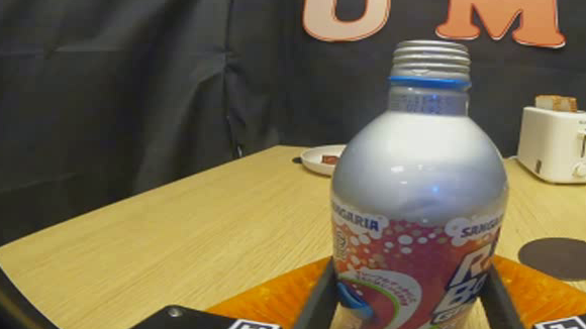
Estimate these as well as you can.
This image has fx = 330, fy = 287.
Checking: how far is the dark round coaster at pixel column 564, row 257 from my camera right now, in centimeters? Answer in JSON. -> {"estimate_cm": 22.5}
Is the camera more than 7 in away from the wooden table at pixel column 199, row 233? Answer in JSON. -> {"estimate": true}
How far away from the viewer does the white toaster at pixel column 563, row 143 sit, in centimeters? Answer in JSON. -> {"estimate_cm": 40.4}
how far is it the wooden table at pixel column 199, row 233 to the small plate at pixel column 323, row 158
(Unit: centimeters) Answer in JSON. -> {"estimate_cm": 33.3}
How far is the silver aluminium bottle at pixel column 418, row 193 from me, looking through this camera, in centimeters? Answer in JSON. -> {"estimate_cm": 9.0}
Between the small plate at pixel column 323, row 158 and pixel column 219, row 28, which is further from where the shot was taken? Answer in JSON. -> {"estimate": "pixel column 219, row 28"}
